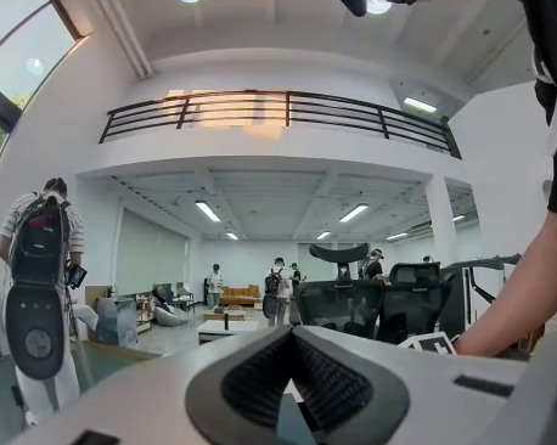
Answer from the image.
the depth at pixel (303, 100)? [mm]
2677
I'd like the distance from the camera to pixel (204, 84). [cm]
279.8
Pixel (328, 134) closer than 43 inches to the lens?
Nope
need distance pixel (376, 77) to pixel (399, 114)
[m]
1.278
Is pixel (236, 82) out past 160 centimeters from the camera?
Yep
